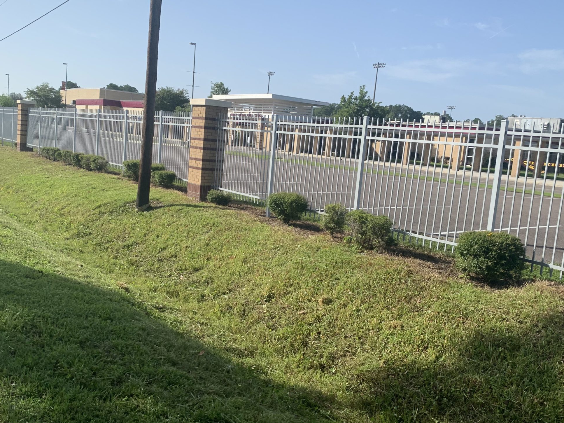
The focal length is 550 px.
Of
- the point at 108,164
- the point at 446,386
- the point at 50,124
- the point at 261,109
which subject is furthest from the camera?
the point at 261,109

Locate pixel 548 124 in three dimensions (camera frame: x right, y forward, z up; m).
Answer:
(3.03, 6.44, 0.99)

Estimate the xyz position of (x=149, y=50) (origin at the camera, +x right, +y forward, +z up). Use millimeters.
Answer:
(-2642, 10777, 3201)

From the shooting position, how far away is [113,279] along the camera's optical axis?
7877mm

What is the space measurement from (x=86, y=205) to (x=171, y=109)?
5376 cm

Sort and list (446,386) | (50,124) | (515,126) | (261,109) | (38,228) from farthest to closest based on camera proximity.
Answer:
(261,109) → (50,124) → (38,228) → (515,126) → (446,386)

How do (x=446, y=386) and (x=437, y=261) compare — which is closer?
(x=446, y=386)

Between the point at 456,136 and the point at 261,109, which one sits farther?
the point at 261,109

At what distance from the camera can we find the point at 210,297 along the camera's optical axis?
737cm

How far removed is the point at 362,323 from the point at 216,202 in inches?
232

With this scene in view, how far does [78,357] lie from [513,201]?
16.8 ft

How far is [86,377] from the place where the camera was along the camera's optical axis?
394 centimetres

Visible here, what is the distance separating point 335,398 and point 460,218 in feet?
29.3

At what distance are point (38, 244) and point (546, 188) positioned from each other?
13101 mm

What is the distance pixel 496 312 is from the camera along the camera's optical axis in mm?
5547

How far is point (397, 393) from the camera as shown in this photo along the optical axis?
4913 mm

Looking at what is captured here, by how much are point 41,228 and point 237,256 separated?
5.53 m

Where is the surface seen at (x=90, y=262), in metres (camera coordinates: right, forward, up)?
(-3.22, 9.01, -0.85)

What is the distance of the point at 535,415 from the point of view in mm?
4247

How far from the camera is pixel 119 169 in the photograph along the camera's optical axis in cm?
1747

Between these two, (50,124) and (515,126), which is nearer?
(515,126)

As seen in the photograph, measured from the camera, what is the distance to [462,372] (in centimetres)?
485

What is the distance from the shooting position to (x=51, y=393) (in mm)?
3596
